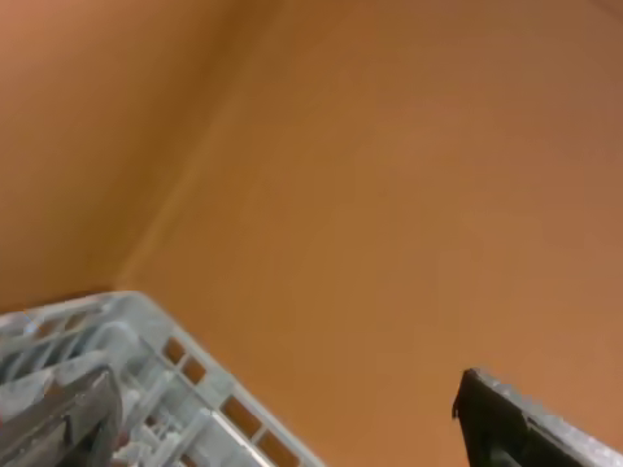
Query: What's the depth to the surface at [18, 155] in cm?
Result: 33.9
Query: Quick one: depth of the surface at [286, 410] in cm?
Result: 57.2
Query: Looking at this photo, what's the depth of the surface at [225, 221] in cm?
Result: 57.3
Query: Any idea how far the surface at [286, 410] is from the surface at [541, 299] in cm?
Result: 35.2
Query: Now find how far the surface at [225, 221] is from the surface at [257, 92]. Measure in cm.
Result: 17.7
